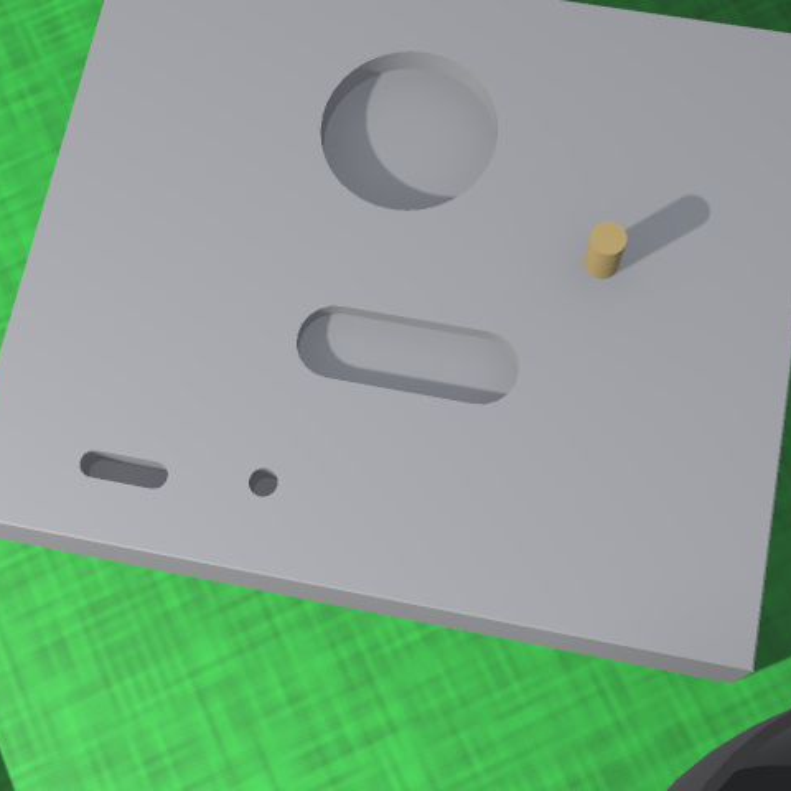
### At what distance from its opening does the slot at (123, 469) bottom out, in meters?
0.009 m.

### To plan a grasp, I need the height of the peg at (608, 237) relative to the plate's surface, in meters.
0.015 m.

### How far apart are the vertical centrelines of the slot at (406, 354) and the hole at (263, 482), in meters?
0.045 m.

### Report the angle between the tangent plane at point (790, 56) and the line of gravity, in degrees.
90°.

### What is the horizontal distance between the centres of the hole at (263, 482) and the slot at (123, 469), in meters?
0.033 m.

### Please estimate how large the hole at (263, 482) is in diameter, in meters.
0.007 m.

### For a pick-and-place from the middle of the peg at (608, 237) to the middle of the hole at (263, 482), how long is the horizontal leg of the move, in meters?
0.096 m.

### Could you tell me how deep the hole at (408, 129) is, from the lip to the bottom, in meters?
0.008 m.

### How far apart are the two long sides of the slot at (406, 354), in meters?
0.018 m.

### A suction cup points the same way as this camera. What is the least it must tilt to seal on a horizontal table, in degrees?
18°.

